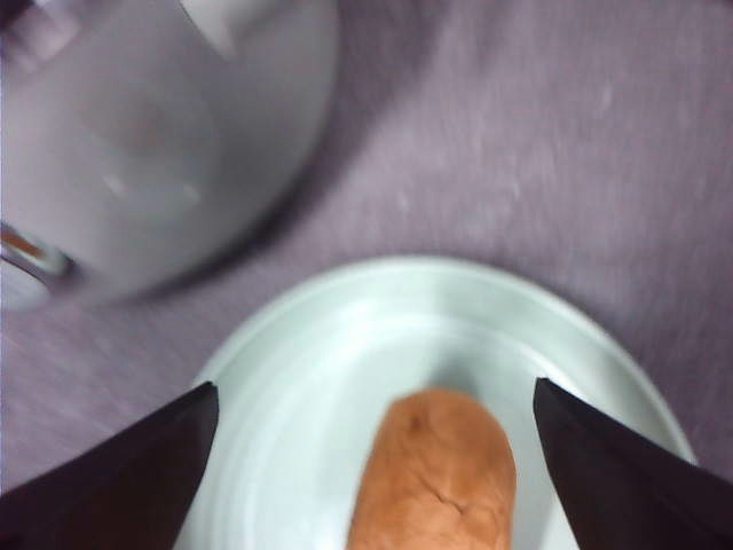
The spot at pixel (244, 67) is 3.6 inches above the tabletop.
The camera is 8.8 inches above the tabletop.
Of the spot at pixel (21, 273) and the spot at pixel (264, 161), the spot at pixel (264, 161) is lower.
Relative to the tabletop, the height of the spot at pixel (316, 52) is 2.3 inches.
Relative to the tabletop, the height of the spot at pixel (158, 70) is 4.4 inches.
